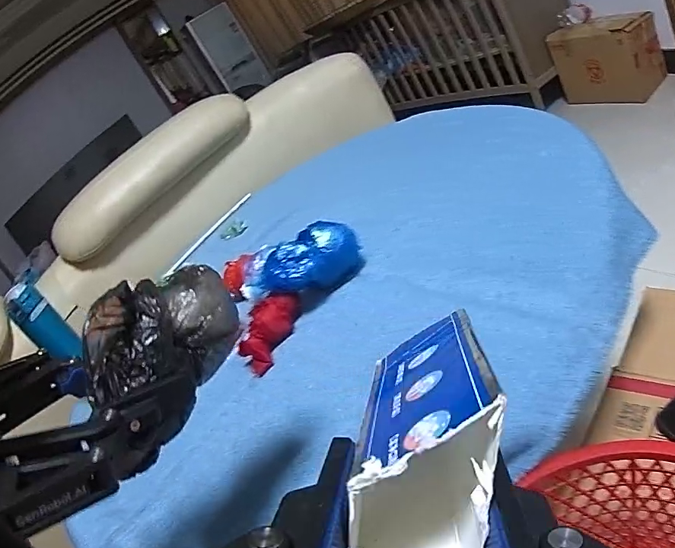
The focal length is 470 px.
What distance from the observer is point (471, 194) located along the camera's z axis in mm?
519

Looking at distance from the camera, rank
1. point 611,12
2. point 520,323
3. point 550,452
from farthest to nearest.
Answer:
point 611,12, point 520,323, point 550,452

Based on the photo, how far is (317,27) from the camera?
2665 mm

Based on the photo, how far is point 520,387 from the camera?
281mm

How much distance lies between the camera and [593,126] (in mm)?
1849

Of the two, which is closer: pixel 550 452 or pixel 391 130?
pixel 550 452

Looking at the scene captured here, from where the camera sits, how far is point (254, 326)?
471mm

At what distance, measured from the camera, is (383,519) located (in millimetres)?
84

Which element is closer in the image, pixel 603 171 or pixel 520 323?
pixel 520 323

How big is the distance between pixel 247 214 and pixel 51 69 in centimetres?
461.1

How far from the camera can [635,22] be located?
168.6cm

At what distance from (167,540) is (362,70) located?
1182mm

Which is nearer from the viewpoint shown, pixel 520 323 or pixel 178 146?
pixel 520 323

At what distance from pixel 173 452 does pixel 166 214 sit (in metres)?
0.686

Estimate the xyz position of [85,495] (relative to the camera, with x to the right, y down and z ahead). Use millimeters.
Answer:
(-100, 80, 147)

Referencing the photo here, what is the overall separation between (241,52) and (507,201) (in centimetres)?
494.0

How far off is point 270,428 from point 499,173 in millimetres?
380

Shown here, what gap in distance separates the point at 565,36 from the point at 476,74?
1.707 ft

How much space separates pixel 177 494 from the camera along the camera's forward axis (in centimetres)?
38.2

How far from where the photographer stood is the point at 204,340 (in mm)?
223

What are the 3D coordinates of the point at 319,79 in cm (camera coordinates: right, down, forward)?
(-6.0, -50.7, 115.1)

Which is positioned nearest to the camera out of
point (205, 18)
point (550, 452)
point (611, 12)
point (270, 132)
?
point (550, 452)

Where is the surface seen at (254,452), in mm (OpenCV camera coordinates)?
(-73, 147, 370)
